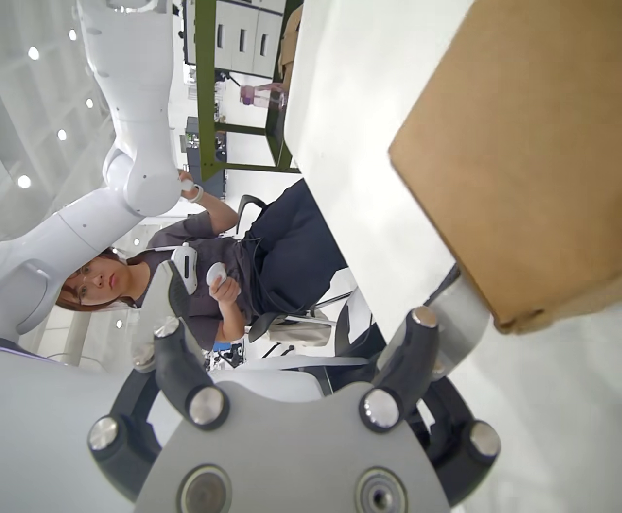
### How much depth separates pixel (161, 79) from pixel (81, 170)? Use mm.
About 4340 millimeters further away.

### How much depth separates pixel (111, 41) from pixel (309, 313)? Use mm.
About 711 millimeters further away.

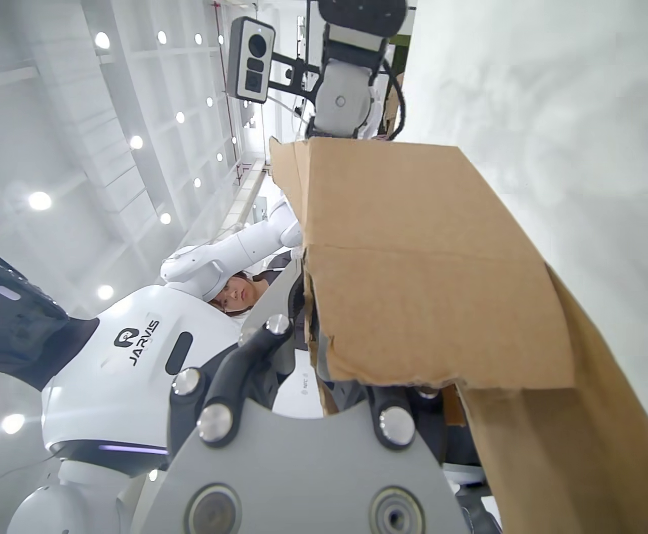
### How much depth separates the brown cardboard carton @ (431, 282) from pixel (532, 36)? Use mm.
About 115 millimeters further away.

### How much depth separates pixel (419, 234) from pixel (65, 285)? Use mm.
About 3401 millimeters further away.

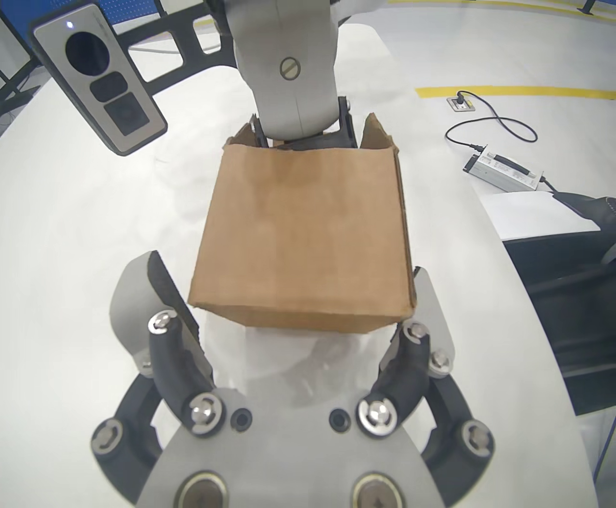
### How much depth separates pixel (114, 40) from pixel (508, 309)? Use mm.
About 58 millimeters further away.

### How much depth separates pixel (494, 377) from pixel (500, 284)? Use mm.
About 28 millimeters further away.

